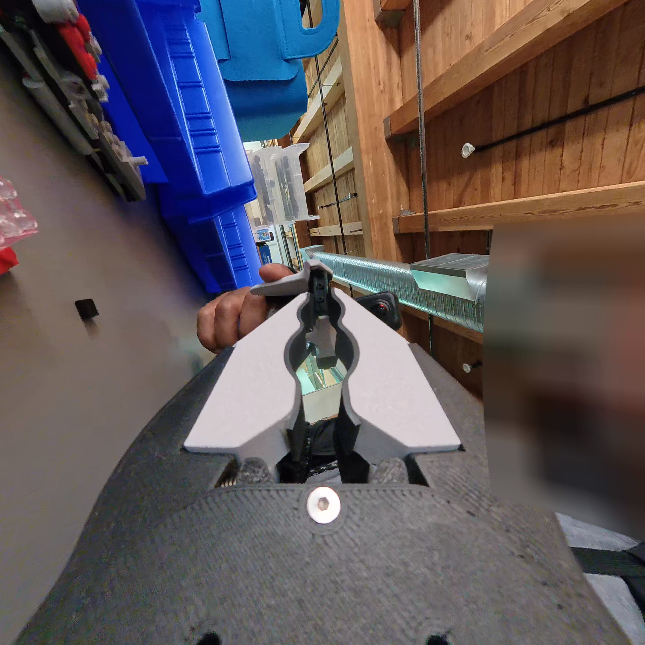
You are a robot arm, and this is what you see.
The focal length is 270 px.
Does the camera see point 90,84 from a shorter distance than point 261,4? (yes/no)

Yes

Compare the depth of point 264,195 and point 540,150. Which is farther?

Point 540,150

Along the viewing direction, how far away is point 521,195 in metres? Roughly is fine.

2.47 m

